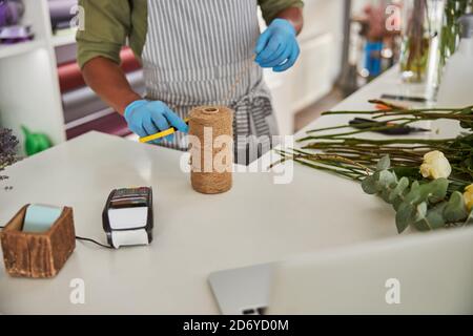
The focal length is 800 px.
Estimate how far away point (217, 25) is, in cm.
221.3
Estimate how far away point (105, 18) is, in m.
2.146
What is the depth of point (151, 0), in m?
2.128
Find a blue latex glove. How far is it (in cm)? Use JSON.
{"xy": [152, 119], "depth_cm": 182.6}
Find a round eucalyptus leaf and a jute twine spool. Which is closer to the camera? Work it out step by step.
Round eucalyptus leaf: pixel (455, 209), depth ≈ 148.5 cm
Jute twine spool: pixel (211, 149), depth ≈ 169.6 cm
Compare the depths: 148.5 < 169.6
Closer: round eucalyptus leaf
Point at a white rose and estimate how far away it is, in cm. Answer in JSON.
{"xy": [435, 166], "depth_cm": 160.2}
